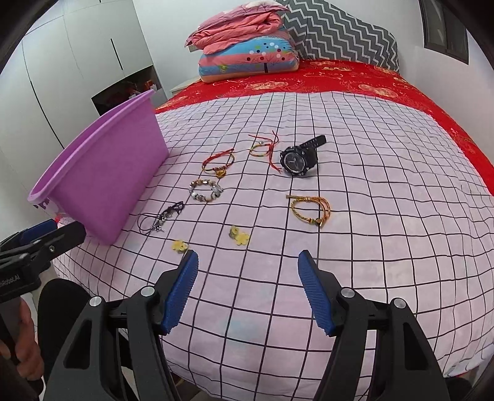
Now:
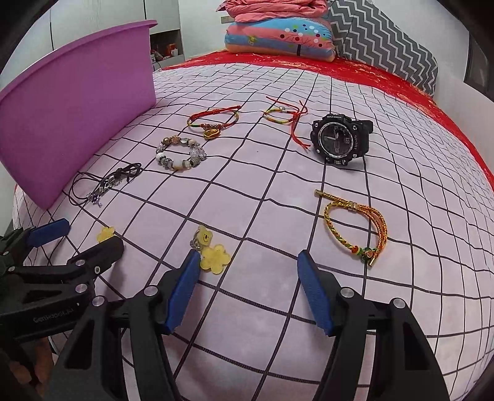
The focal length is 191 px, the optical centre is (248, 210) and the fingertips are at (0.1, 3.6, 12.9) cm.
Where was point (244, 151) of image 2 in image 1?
[243, 182]
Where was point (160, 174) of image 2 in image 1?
[198, 205]
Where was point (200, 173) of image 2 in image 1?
[222, 200]
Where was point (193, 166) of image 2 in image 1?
[217, 197]
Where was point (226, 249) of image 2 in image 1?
[246, 233]
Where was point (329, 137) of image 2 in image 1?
[291, 161]
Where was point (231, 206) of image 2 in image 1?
[244, 213]
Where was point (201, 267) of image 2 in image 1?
[237, 244]
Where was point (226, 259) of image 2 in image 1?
[248, 237]
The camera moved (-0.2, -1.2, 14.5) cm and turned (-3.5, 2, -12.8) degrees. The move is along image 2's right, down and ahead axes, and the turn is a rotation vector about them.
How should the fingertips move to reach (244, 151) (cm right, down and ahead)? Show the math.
In image 1: (243, 182)
Lens distortion: small
With the camera's turn undone = (243, 182) rotated by (3.5, -2, 12.8) degrees = (244, 169)
Shift in y = 169 - 151 = 18 px
Pixels from centre = 169 - 210 = -41 px
Depth = (focal length * move down - pixels from centre * move ahead) / shift = (191 * (-1.2) - (-41) * 14.5) / 18 = (-229.2 - (-594.5)) / 18 = 365.3 / 18 = 20.3 cm
Right of the camera ~ -0.5 cm
Down from the camera ~ -6.5 cm
From the fingertips = (right, down, depth) - fingertips = (-0.5, -6.5, 20.3) - (0.1, 3.6, 12.9) = (-0.6, -10.1, 7.4) cm
Between the fingers? no
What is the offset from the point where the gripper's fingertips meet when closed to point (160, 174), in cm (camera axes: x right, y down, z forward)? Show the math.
In image 1: (198, 205)
Lens distortion: too large to triangulate
Depth by eye ~ 17.8 cm
Right of the camera ~ -9.0 cm
Down from the camera ~ -3.7 cm
From the fingertips = (right, down, depth) - fingertips = (-9.0, -3.7, 17.8) - (0.1, 3.6, 12.9) = (-9.1, -7.3, 4.9) cm
Between the fingers? no
